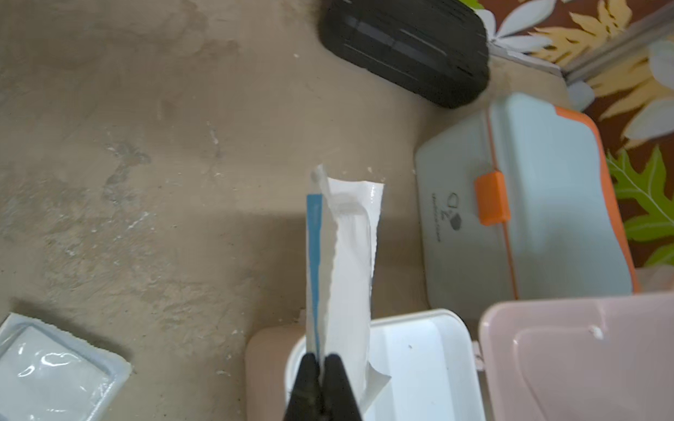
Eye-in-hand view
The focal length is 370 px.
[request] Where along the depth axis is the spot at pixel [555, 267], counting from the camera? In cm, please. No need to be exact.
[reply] The spot at pixel [555, 267] sits about 34 centimetres away.
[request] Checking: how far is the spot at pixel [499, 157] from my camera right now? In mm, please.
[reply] Approximately 372 millimetres.
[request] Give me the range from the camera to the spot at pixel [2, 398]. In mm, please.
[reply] Roughly 265 millimetres from the viewpoint.
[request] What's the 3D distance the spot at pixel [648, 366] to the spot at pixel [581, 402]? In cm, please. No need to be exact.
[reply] Best guess: 5 centimetres.
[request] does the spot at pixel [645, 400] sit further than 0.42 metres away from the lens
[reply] no
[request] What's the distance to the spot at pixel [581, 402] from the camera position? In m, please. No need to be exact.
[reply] The camera is 0.29 metres from the spot at pixel [581, 402].
